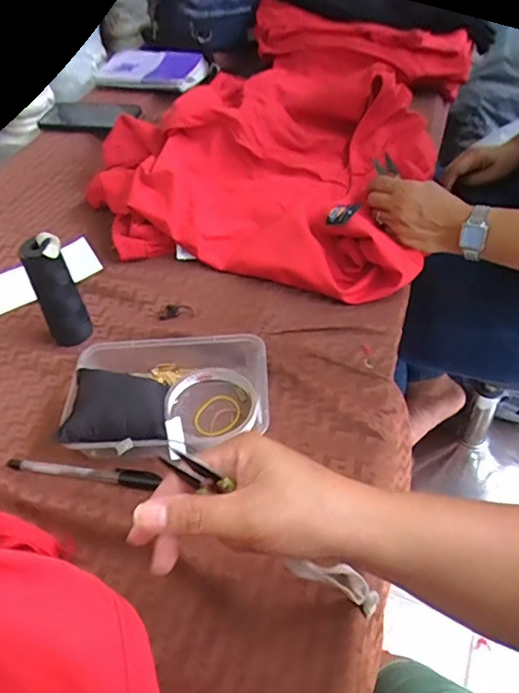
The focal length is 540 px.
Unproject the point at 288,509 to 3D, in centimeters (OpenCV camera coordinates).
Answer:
(1.4, 8.1, 27.0)

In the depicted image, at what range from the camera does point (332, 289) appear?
1.922ft

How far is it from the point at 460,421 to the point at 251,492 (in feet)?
3.52

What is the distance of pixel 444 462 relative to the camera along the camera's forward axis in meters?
1.13

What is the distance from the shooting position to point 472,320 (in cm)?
67.8

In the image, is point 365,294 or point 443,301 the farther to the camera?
point 443,301

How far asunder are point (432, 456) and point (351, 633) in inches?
32.77

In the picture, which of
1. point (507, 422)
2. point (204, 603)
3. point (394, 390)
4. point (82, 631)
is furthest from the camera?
point (507, 422)

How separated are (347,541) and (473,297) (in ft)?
1.57

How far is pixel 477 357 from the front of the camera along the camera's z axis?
2.382ft

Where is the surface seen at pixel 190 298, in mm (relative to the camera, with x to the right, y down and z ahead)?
(-76, -53, 603)

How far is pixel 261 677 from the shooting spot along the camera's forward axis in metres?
0.34

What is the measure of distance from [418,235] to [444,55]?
0.53 metres

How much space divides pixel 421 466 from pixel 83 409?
876 mm

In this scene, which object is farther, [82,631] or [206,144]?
[206,144]

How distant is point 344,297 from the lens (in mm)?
583

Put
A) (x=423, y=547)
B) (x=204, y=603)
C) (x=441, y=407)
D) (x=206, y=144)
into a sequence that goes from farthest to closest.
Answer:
(x=441, y=407), (x=206, y=144), (x=204, y=603), (x=423, y=547)

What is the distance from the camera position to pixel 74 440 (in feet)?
1.43

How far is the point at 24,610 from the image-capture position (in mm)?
234

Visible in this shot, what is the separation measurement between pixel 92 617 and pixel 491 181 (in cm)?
81.1

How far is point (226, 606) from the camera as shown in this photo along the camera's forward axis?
14.55 inches

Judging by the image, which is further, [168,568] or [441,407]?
[441,407]

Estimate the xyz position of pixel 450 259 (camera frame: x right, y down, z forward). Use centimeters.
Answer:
(22.8, -10.5, 65.3)
